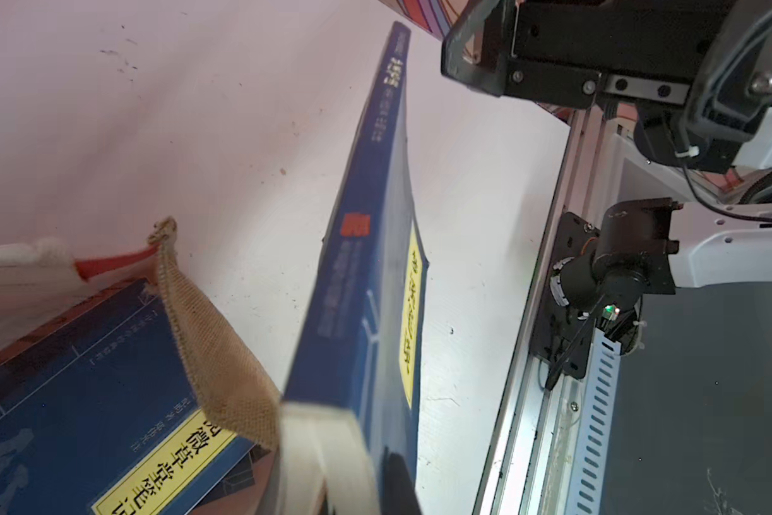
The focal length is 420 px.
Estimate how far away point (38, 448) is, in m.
0.260
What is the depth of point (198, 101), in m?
0.476
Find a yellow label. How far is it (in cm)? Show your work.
Location: (142, 493)
Endpoints: (144, 458), (177, 494)
Apparent span = sqrt((177 - 144)**2 + (494 - 458)**2) = 49 px
Actual span ~ 2.9 cm
Distance from the camera = focal length * actual span / apparent span = 420 * 2.9 / 49 = 24.9 cm
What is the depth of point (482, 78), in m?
0.231
